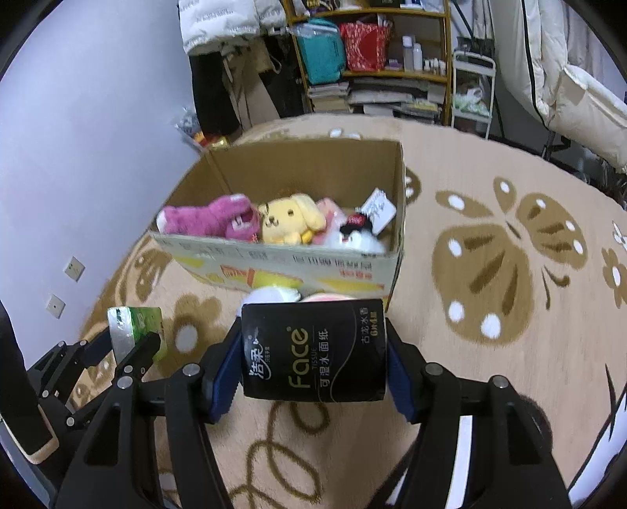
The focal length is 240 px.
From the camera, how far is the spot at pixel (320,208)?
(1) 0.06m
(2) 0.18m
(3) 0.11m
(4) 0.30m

4

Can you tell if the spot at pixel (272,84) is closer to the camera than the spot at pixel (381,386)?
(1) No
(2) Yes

1

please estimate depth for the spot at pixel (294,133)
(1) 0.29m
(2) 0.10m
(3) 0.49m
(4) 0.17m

3

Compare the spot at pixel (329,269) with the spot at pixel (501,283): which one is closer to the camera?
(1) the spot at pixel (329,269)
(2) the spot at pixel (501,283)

1

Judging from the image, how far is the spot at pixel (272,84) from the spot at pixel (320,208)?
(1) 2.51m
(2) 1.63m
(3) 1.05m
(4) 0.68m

3

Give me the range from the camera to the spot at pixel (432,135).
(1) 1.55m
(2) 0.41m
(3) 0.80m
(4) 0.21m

2

